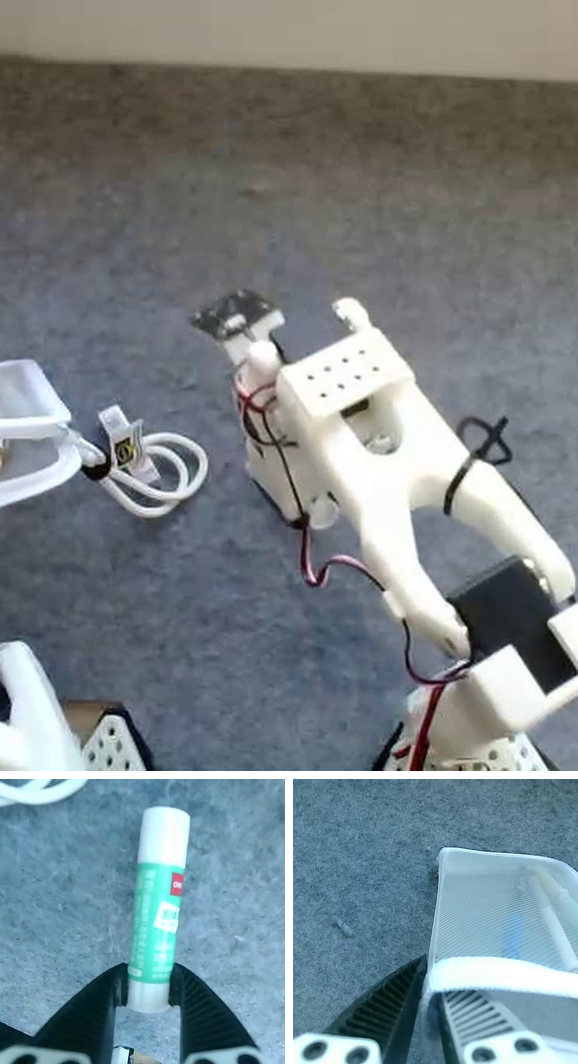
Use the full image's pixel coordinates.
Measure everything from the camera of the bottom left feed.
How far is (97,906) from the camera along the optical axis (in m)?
0.159

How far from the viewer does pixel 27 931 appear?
174 mm

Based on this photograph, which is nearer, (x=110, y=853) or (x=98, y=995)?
(x=98, y=995)

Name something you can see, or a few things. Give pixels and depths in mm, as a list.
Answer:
- glue stick (161, 915): 112 mm

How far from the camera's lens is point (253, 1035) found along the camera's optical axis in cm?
20.8

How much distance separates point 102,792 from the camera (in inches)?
4.91

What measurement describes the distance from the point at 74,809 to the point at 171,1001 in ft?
0.332

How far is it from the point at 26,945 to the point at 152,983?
0.335ft

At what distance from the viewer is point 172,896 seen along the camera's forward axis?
0.112m

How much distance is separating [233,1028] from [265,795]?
0.329ft

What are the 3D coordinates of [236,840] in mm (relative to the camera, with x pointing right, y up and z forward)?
(46, 40, 129)

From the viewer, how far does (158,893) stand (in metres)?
0.111

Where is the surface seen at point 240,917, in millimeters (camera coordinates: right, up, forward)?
(57, 2, 152)

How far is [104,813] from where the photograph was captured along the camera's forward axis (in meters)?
0.130

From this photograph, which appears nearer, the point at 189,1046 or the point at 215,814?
the point at 189,1046

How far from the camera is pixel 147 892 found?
4.41 inches

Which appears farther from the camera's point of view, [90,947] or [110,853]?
[90,947]

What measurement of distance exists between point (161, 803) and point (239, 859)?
0.048m
